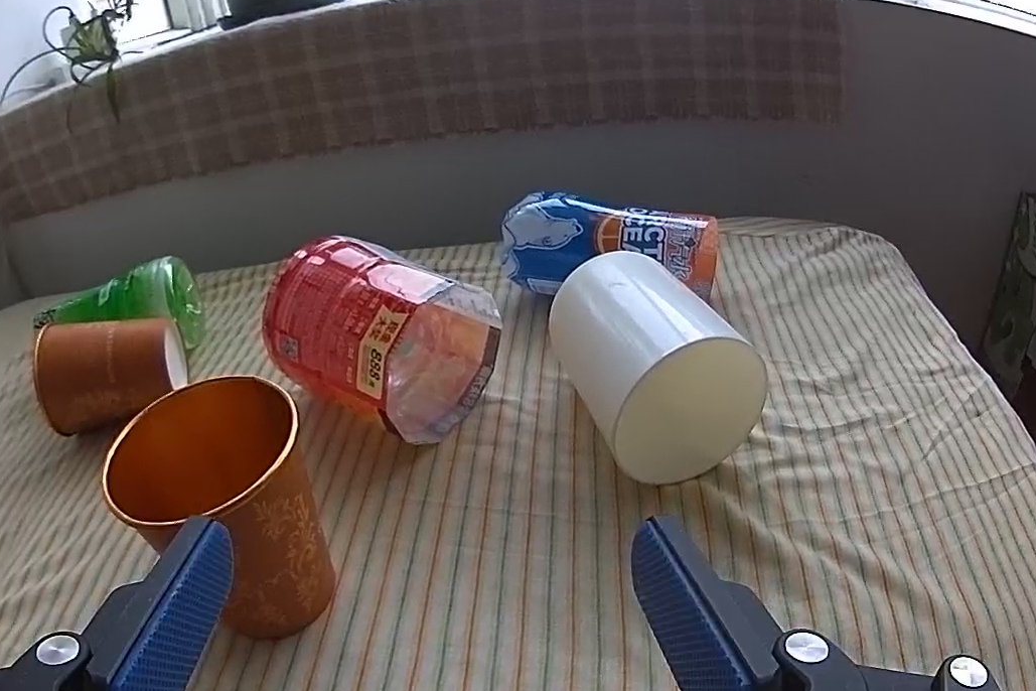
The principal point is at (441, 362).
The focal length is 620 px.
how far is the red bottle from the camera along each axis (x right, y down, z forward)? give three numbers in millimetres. (-19, -6, 256)
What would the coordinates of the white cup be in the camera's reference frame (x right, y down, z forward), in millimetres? (83, 10, 219)
